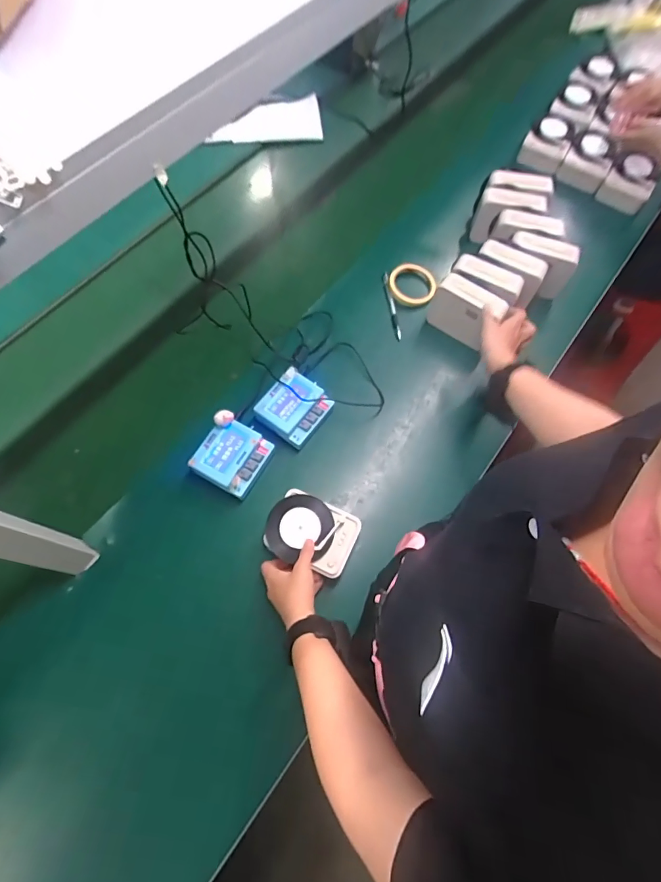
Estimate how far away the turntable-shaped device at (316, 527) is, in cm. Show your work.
Endpoints: (268, 515), (351, 553)
Actual span ≈ 13.5 cm
Span in the image = √((351 − 268)² + (553 − 515)²) = 91 px
Focal length ≈ 430 px
Distance from the camera = focal length × actual span ÷ span in the image = 430 × 13.5 ÷ 91 = 63.8 cm
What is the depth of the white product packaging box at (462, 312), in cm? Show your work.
Endpoints: (440, 283), (501, 318)
Actual span ≈ 12.8 cm
Span in the image = √((501 − 440)² + (318 − 283)²) = 70 px
Distance from the camera = focal length × actual span ÷ span in the image = 430 × 12.8 ÷ 70 = 78.6 cm
